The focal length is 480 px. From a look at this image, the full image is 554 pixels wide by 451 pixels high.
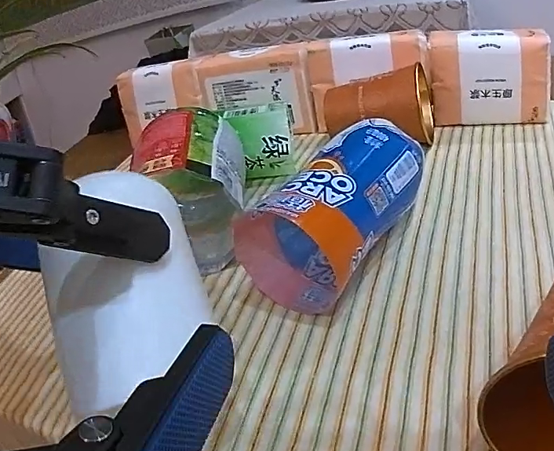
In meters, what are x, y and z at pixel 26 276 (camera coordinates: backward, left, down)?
(-0.369, 0.215, 0.044)

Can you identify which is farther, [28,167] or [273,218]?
[273,218]

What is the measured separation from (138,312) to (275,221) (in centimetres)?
9.0

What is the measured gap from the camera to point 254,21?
44.97 inches

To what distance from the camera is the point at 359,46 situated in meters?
0.420

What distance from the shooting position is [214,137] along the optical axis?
322 millimetres

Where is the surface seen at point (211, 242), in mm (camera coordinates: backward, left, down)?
(-316, 43, 11)

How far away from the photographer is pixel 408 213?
325 mm

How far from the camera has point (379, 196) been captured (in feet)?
0.882

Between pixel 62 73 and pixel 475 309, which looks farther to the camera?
pixel 62 73

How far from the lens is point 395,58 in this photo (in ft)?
1.365

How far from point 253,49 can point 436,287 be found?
1.032ft

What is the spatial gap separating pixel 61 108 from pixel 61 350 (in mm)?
2580

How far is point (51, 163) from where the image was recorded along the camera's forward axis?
12.6 cm

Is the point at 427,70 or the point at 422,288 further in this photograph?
the point at 427,70

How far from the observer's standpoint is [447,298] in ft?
0.821

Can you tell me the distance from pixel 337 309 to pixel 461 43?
26.8cm
